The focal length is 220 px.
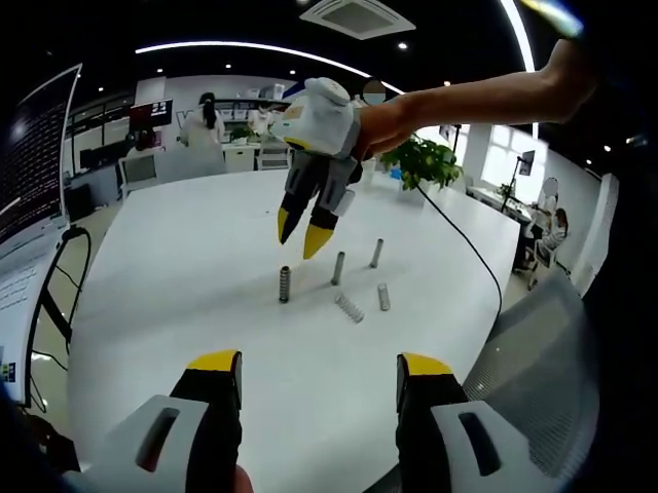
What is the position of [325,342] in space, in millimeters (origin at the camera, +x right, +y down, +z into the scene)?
(2, 108, 259)

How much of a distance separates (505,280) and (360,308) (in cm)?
46.7

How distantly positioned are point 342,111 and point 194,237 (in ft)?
1.36

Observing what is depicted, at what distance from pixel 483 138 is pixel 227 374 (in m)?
6.24

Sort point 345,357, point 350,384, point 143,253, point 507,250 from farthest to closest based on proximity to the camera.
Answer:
1. point 507,250
2. point 143,253
3. point 345,357
4. point 350,384

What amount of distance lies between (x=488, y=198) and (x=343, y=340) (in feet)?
11.78

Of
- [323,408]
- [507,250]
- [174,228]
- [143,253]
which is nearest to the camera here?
[323,408]

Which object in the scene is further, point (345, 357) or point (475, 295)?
point (475, 295)

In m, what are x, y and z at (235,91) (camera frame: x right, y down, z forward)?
(-2.155, -4.035, 3.872)

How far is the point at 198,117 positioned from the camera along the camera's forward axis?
167.9 cm

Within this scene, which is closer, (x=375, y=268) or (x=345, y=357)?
(x=345, y=357)

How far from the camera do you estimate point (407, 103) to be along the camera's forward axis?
202 millimetres

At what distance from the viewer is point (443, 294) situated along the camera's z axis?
37.1 centimetres

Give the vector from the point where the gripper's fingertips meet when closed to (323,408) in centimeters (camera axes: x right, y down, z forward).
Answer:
(-0.4, 9.8, 6.9)

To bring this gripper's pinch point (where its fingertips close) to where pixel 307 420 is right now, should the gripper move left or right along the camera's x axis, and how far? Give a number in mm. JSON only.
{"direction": "left", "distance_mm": 19}

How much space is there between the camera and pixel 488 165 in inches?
151.80

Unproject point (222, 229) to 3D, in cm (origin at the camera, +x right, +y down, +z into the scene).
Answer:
(-24.1, -6.4, 47.6)

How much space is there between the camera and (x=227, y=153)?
247.3 centimetres

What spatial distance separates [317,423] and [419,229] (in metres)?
0.62

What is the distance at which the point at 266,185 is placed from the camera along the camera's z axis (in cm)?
84.3

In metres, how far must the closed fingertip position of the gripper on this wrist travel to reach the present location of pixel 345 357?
0.14

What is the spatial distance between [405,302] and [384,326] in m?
0.07

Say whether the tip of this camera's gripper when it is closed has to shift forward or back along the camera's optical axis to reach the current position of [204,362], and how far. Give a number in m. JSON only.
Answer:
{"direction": "back", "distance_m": 0.033}

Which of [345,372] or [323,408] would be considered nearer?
[323,408]

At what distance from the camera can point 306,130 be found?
17.7 centimetres

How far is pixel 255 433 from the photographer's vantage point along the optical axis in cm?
14.8

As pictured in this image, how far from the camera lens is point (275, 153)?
9.245ft
